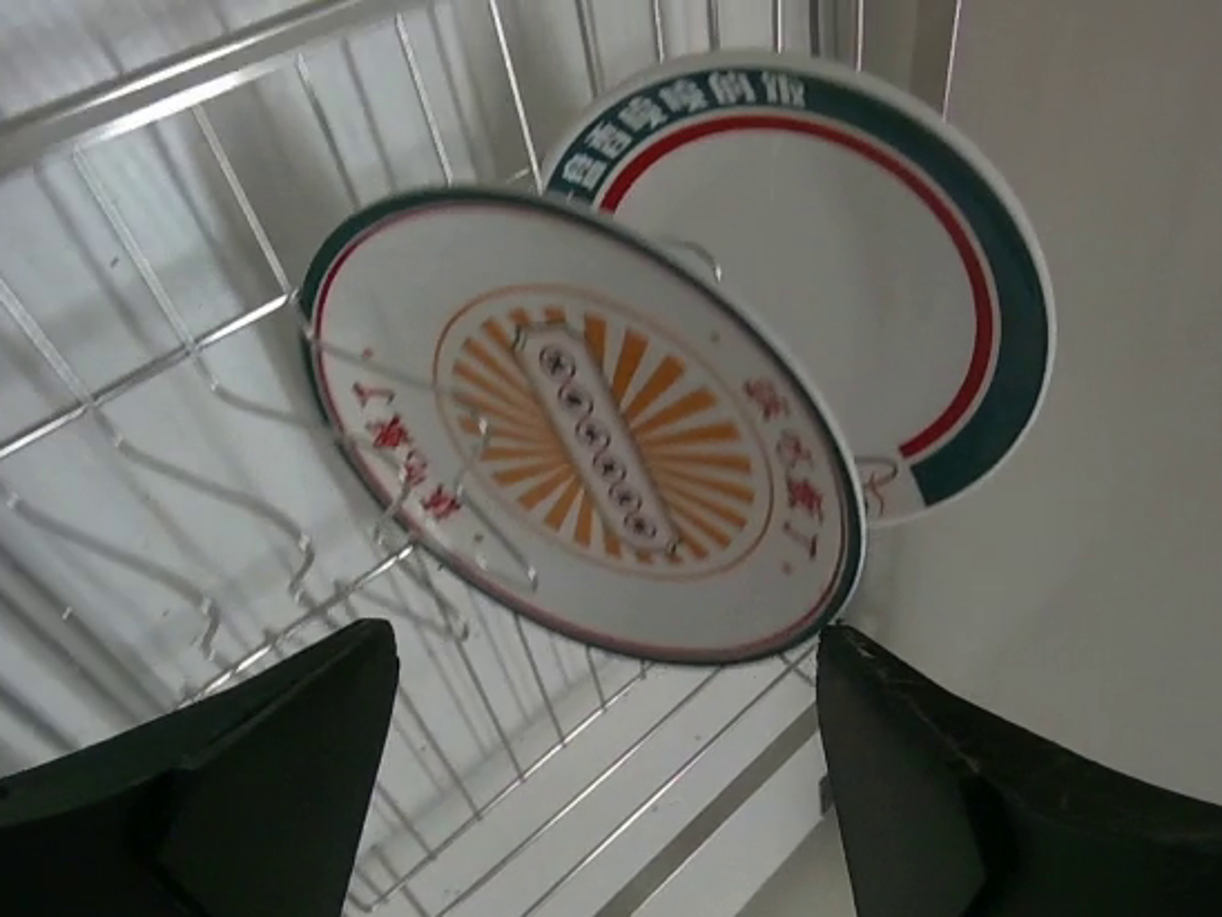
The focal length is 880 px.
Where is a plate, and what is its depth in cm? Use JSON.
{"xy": [855, 221], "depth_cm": 26.7}
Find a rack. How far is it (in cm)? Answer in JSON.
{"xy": [154, 525], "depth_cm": 28.5}
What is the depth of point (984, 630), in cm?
63.4
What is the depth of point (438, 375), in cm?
27.3
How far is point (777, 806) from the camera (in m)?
0.876
